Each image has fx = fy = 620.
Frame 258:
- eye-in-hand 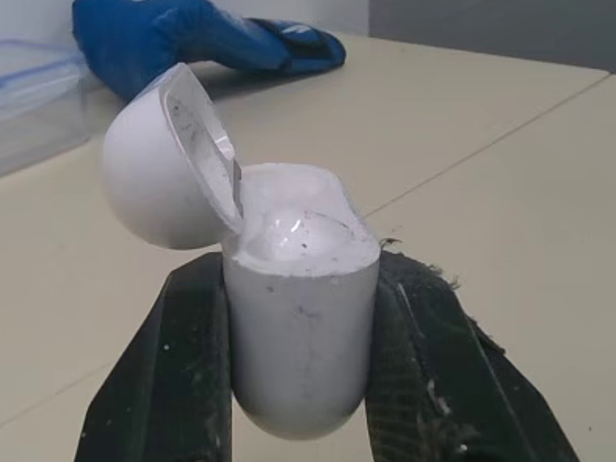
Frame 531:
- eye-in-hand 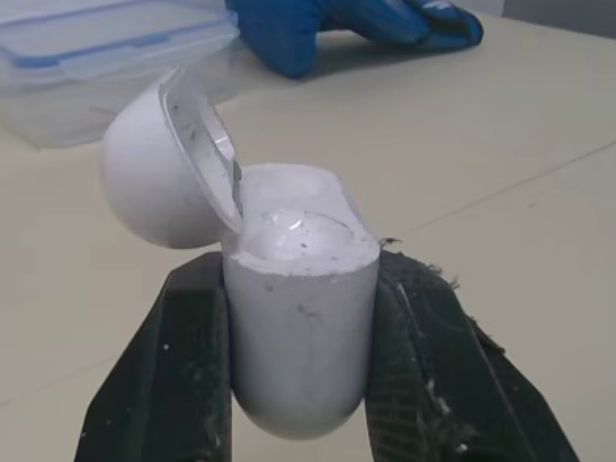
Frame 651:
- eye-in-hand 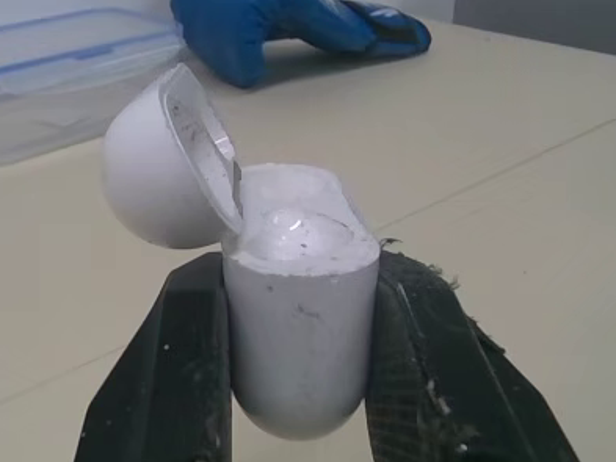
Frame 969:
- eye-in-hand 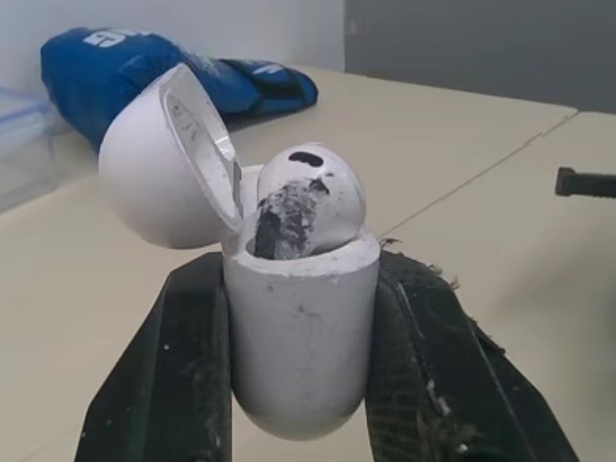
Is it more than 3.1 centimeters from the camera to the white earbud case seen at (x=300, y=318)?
Yes.

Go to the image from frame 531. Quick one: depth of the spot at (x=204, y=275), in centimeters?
7.9

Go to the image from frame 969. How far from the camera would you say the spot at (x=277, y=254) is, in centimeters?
7.4

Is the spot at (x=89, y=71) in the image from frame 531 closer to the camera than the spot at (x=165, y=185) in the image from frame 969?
No.

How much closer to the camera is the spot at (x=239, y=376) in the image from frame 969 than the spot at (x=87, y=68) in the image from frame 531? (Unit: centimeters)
37.5

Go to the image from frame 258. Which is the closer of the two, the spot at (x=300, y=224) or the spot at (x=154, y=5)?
spot at (x=300, y=224)

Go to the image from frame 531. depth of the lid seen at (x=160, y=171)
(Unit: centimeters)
7.5

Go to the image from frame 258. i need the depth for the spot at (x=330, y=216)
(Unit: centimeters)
8.4

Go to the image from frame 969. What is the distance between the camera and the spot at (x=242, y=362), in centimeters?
7.8

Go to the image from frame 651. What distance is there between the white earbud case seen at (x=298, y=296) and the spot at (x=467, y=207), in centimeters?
32.7

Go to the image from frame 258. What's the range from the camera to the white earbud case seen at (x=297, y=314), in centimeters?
7.4

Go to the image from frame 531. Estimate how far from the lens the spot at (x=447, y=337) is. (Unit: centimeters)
7.1

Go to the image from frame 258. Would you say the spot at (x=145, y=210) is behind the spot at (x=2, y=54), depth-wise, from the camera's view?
No.

